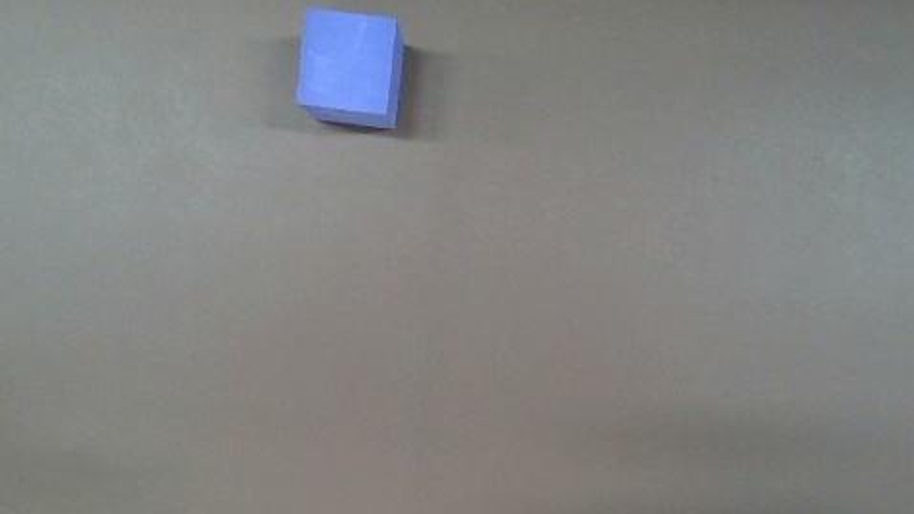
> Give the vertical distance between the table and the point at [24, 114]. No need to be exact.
Its height is 0 millimeters.
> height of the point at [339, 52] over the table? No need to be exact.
Its height is 55 millimeters.
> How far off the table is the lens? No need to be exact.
It's 553 millimeters up.
